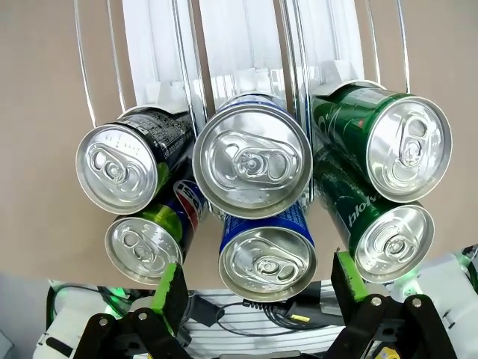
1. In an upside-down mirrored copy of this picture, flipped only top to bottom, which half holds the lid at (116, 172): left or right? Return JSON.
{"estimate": "left"}
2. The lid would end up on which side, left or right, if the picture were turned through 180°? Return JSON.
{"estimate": "right"}
